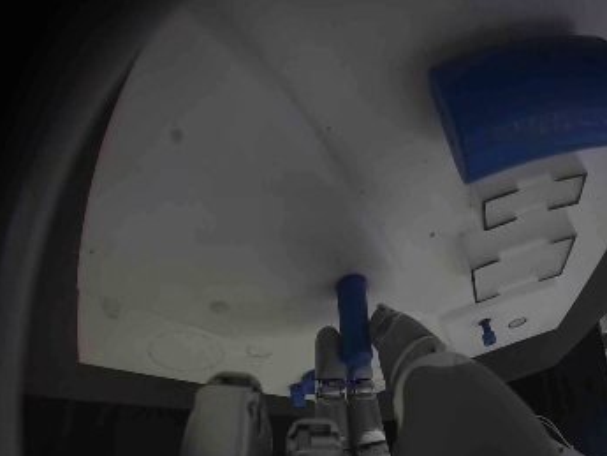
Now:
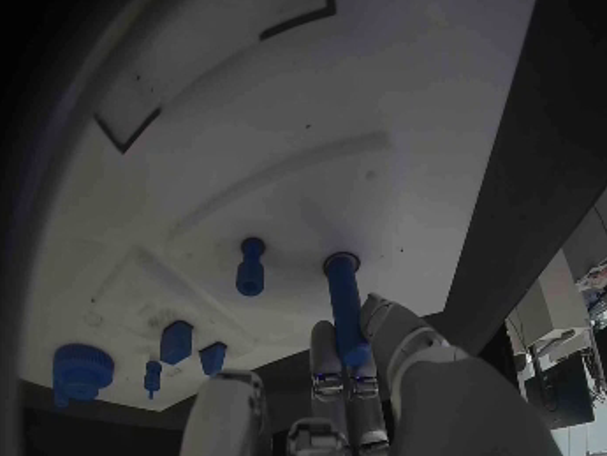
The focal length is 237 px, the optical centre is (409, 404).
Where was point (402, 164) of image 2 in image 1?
[555, 282]
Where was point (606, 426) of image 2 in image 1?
out of view
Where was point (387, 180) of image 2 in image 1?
[548, 289]
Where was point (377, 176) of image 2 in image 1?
[545, 289]
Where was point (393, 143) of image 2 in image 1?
[554, 278]
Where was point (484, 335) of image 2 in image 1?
[580, 334]
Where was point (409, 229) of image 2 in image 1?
[550, 301]
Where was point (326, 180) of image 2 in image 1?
[526, 295]
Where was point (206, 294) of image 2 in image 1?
[443, 337]
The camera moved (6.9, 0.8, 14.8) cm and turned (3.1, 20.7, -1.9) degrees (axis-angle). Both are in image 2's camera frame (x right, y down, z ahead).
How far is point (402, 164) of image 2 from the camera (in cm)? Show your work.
In image 1: (555, 282)
Lens distortion: too large to triangulate
Estimated depth ≈ 8.6 cm
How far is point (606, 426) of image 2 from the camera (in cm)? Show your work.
In image 1: out of view, so can't triangulate
Estimated depth ≈ 275.1 cm
